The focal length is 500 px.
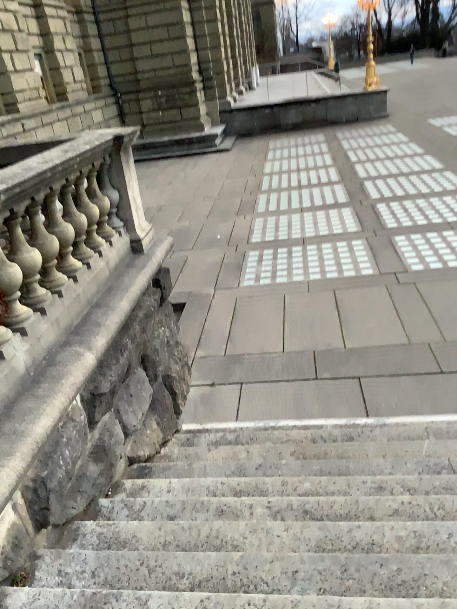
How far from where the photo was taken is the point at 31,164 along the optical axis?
123 inches

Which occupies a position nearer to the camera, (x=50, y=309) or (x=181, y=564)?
(x=181, y=564)

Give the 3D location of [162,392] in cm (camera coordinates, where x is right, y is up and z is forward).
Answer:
(-61, -88, 470)

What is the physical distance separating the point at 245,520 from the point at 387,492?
0.91 meters

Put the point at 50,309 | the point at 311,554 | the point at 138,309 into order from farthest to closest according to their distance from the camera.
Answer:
the point at 138,309, the point at 50,309, the point at 311,554

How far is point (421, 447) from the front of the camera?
3.77m

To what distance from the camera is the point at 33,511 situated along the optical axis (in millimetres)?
2559

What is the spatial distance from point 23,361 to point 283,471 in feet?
6.23

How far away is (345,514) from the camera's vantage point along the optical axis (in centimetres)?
277

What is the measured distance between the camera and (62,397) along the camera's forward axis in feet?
9.06

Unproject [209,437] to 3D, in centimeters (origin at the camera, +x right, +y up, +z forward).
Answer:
(-16, -125, 451)

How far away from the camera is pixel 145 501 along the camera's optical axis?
316 centimetres

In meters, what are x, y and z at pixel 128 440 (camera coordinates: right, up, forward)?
(-0.78, -1.12, 3.97)

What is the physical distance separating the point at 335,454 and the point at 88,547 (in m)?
1.97

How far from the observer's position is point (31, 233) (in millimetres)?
3141

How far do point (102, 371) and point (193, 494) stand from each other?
1025mm

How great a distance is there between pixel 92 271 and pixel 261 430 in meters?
2.12

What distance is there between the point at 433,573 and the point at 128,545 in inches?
57.6

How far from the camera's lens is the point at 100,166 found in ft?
14.3

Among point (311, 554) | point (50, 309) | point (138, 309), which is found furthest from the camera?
point (138, 309)

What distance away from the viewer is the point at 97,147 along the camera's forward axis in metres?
3.90

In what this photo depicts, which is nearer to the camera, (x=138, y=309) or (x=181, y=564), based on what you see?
(x=181, y=564)
